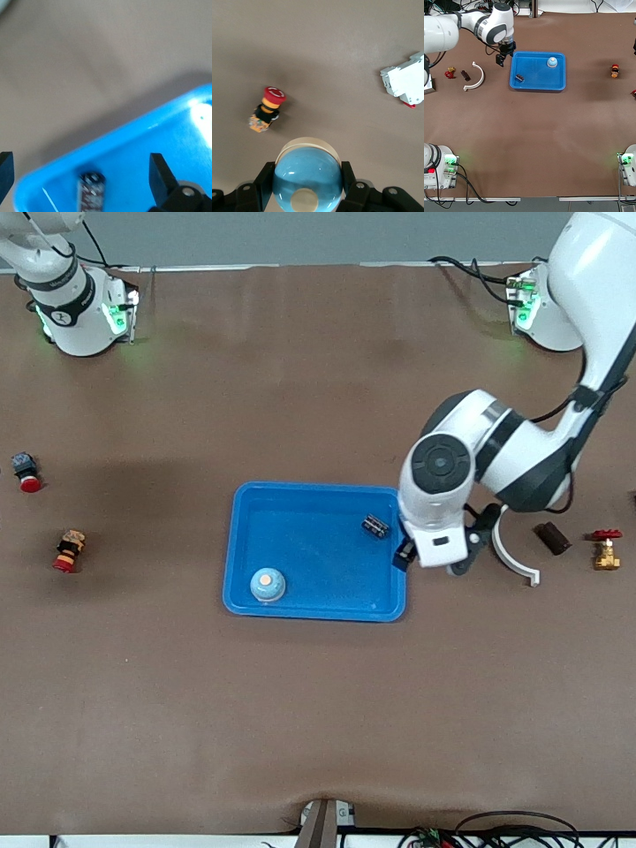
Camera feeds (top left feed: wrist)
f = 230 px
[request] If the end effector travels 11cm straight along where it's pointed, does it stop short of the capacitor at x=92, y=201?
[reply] No
